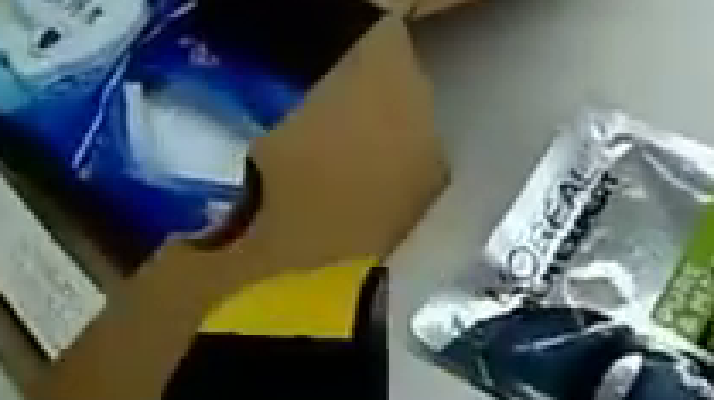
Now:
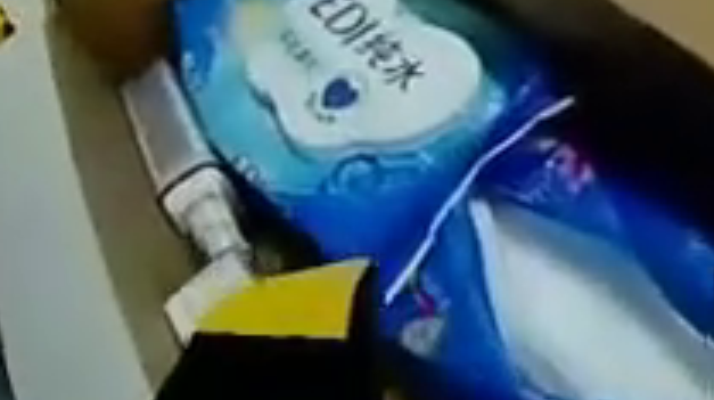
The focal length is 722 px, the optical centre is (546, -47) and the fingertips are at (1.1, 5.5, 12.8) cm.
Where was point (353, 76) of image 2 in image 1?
[59, 25]
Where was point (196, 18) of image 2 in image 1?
out of view
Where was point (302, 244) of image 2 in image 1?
[27, 143]
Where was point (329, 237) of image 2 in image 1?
[39, 128]
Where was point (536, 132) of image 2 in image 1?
[172, 30]
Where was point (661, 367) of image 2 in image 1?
[228, 149]
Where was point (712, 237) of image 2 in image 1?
[284, 75]
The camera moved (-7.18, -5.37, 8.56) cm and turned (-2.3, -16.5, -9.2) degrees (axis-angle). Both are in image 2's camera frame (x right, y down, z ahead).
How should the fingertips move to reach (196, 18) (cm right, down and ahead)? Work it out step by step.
Same point in image 1: out of view, so can't triangulate
Depth ≈ 28.9 cm
Right of the camera ≈ -15.3 cm
Down from the camera ≈ 2.9 cm
Offset = (right, down, depth) - fingertips = (-15.3, 2.9, 28.9) - (1.1, 5.5, 12.8) = (-16.4, -2.6, 16.1) cm
If I closed now, would that point be between the fingertips? no
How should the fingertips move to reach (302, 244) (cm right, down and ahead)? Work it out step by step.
Same point in image 1: (27, 143)
Lens distortion: large, but it has little effect on this depth
Without the rotation = (27, 143) rotated by (2.3, 16.5, 9.2) degrees = (279, 30)
Shift in y = 30 - 244 = -214 px
Pixels from centre = 30 - (-47) = 77 px
Depth = (focal length * move down - pixels from centre * move ahead) / shift = (722 * (-5.37) - 77 * 8.56) / (-214) = (-3877.14 - 659.12) / (-214) = -4536.26 / (-214) = 21.2 cm
Right of the camera ≈ -8.0 cm
Down from the camera ≈ 9.5 cm
Offset = (right, down, depth) - fingertips = (-8.0, 9.5, 21.2) - (1.1, 5.5, 12.8) = (-9.1, 4.0, 8.4) cm
If I closed now, would that point be between the fingertips? no
